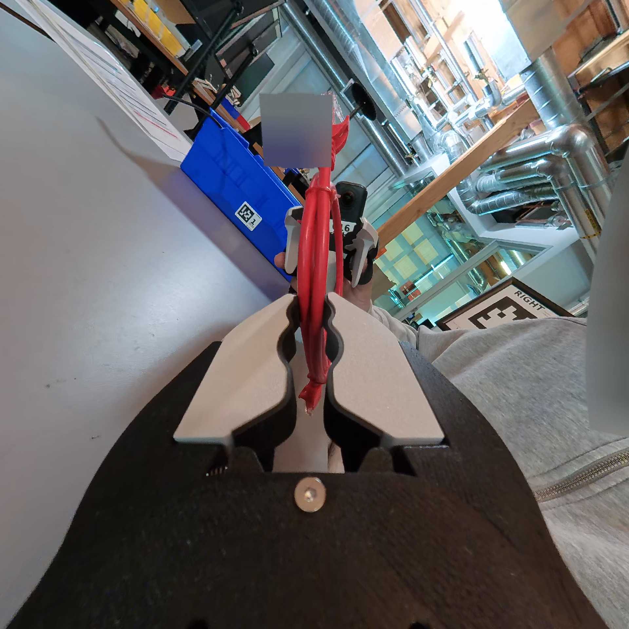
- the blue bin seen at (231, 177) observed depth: 0.434 metres.
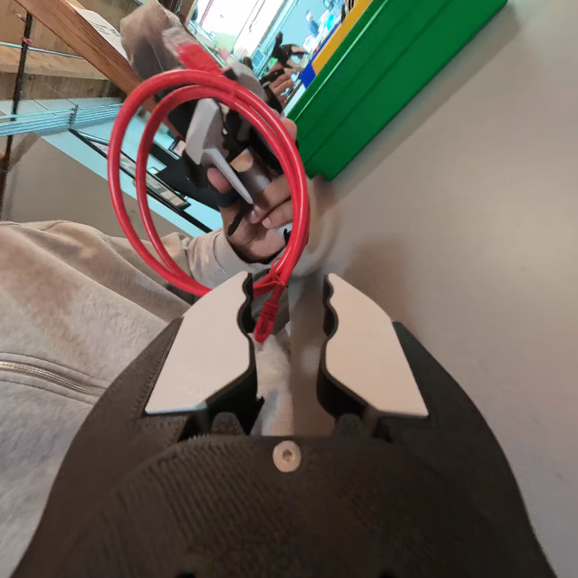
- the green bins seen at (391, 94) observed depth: 0.322 metres.
